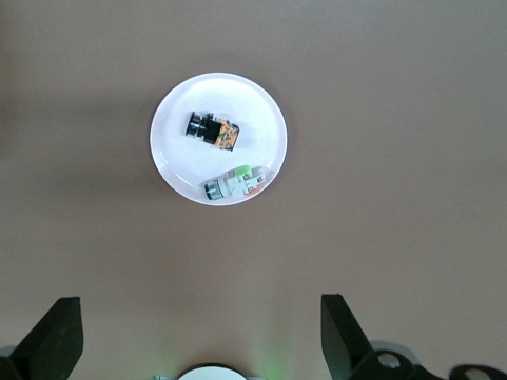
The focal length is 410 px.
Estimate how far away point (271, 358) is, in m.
0.672
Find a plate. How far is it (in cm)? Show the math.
Pixel: (189, 163)
Edge pixels: (150, 139), (286, 139)
Apparent size = 286 − 150 = 136 px
Physical size ≈ 18.5 cm
Distance = focal length × physical size ÷ apparent size = 410 × 18.5 ÷ 136 = 55.8 cm
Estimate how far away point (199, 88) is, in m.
0.544
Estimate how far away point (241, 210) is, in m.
0.598
